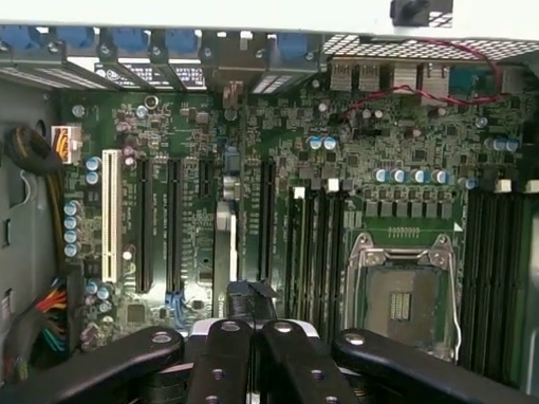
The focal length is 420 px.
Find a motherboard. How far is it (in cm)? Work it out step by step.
Location: (309, 191)
Endpoints: (65, 207), (466, 218)
Apparent span = √((466 − 65)² + (218 − 207)²) = 401 px
Real span ≈ 27.1 cm
Depth = focal length × real span / apparent span = 420 × 27.1 / 401 = 28.4 cm
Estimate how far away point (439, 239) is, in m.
0.285
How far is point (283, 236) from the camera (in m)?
0.282
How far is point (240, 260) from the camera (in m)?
0.281
